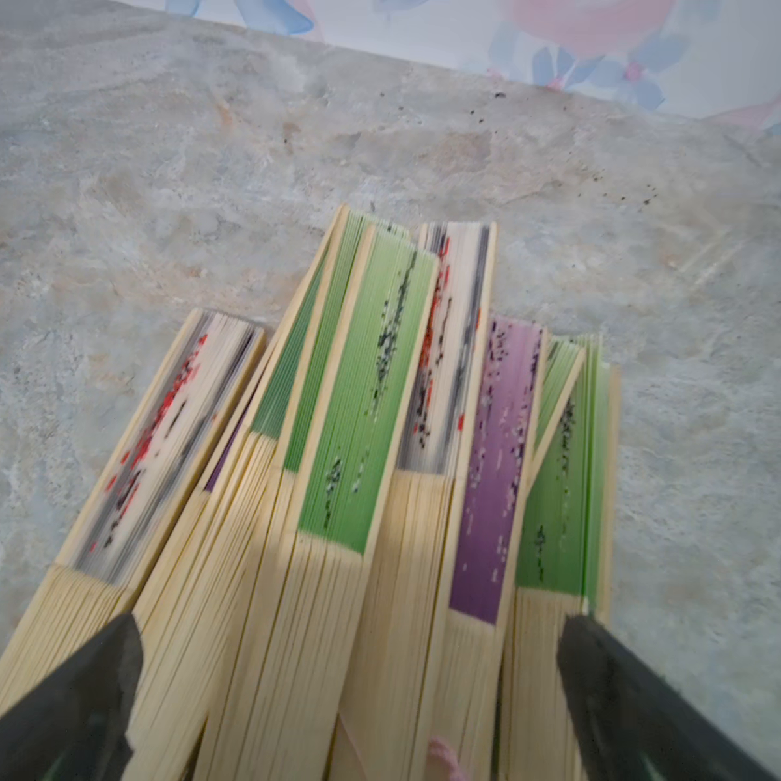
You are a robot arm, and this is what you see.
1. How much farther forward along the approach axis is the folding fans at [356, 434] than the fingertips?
58 mm
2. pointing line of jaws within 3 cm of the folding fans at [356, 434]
yes
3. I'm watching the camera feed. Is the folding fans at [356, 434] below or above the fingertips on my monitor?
above
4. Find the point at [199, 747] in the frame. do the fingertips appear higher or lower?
higher
